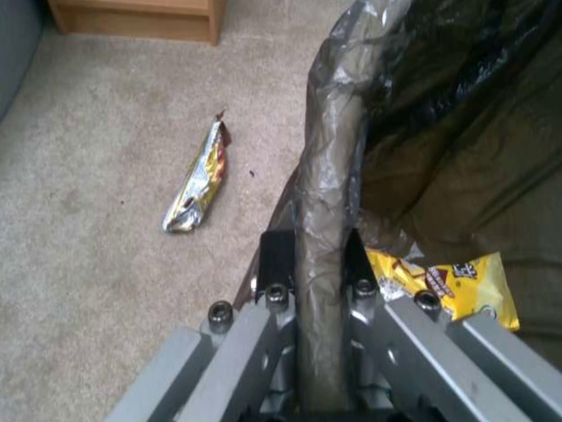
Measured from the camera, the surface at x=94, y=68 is 26.1 inches away.
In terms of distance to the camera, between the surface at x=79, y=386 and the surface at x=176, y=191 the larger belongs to the surface at x=176, y=191.
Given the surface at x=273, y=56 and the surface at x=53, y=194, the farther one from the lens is the surface at x=273, y=56.
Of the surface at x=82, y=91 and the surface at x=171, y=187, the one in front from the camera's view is the surface at x=171, y=187.
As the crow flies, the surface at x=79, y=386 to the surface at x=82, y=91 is 18.6 inches.
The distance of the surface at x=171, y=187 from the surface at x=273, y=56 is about 15.3 inches.
